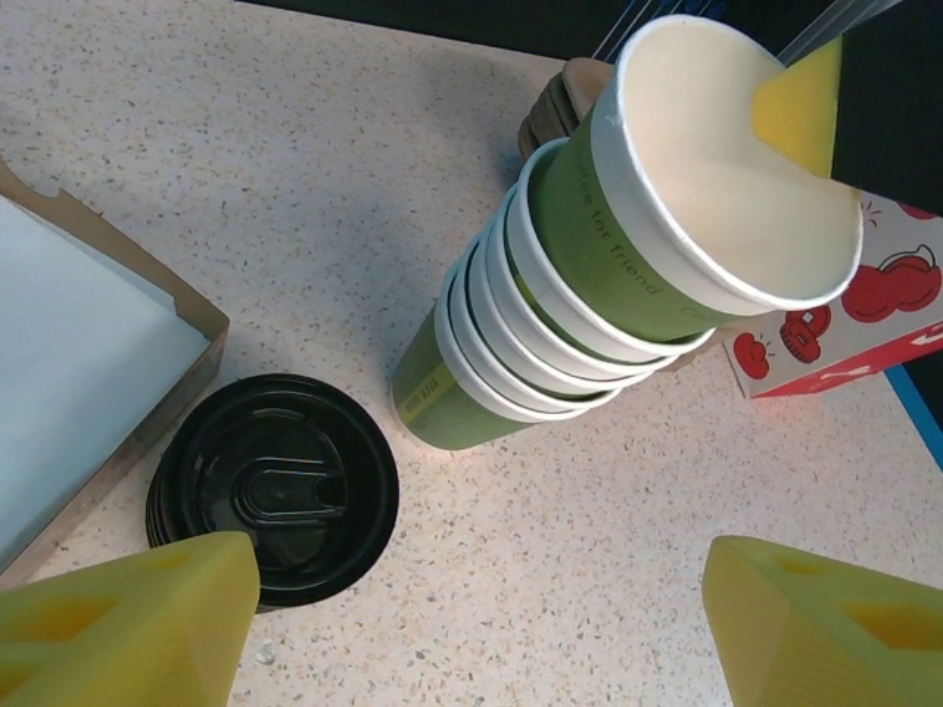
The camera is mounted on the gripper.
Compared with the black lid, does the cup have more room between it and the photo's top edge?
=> no
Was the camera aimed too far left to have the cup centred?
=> yes
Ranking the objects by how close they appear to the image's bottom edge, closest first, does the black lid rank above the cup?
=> yes
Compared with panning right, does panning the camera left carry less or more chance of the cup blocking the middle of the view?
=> less
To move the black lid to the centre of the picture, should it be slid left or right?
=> right
